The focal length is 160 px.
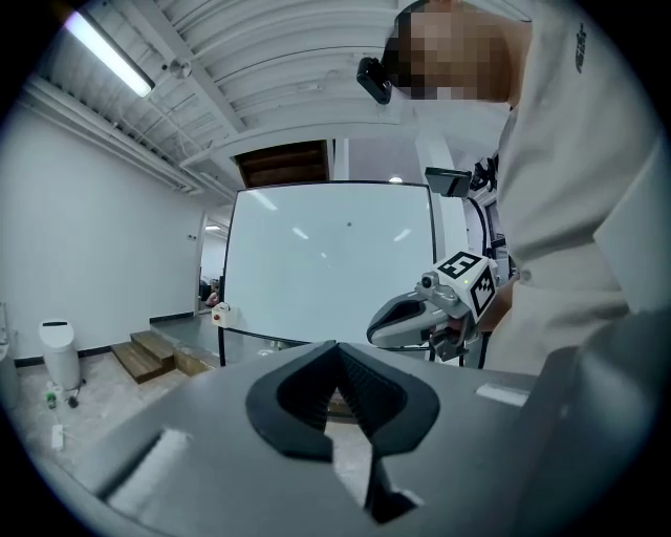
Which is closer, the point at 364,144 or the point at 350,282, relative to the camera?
the point at 350,282

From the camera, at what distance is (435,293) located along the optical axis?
0.192 m

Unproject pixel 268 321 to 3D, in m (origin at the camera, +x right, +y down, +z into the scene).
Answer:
(-0.357, 0.297, 0.802)

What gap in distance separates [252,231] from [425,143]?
1653mm

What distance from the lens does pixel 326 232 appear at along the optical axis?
31.79 inches

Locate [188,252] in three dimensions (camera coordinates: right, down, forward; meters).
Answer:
(-2.688, -0.276, 2.288)

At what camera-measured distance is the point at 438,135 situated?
42.51 inches

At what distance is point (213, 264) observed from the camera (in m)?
4.248

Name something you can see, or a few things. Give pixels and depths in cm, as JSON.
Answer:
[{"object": "whiteboard", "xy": [325, 262], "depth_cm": 79.5}]

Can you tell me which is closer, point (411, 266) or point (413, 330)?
point (413, 330)

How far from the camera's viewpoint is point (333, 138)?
146.0cm

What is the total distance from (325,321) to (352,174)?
7.548 feet

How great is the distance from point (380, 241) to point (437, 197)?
2.493 ft

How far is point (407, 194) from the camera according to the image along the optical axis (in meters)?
0.774

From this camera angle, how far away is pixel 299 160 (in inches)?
70.38

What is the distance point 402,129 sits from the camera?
47.38 inches

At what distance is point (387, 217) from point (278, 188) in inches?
25.83

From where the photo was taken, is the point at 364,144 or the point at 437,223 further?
the point at 364,144
